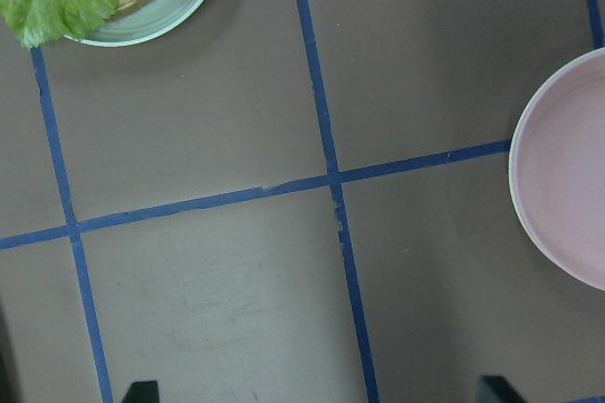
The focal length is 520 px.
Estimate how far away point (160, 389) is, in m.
0.477
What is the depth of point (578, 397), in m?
0.459
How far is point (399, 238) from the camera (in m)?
0.459
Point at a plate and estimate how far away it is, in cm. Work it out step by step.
Position in the image: (569, 141)
Edge pixels: (568, 64), (568, 272)
Span in pixels = 272 - 64 = 208 px
Physical span ~ 17.0 cm
Depth = focal length * physical span / span in pixels = 520 * 17.0 / 208 = 42.5 cm
